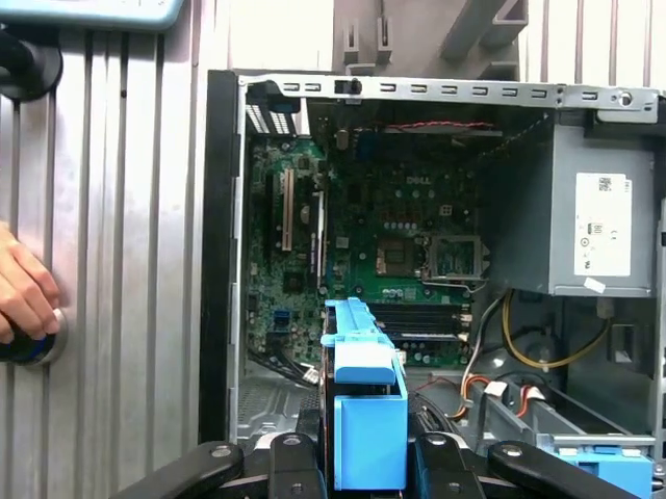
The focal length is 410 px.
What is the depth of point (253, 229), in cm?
44.7
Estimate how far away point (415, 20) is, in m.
0.46
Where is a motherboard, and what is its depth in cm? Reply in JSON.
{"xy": [370, 220], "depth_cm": 44.9}
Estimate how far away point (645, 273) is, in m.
0.31
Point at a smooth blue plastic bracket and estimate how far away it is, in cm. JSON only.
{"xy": [126, 21], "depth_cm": 43.5}
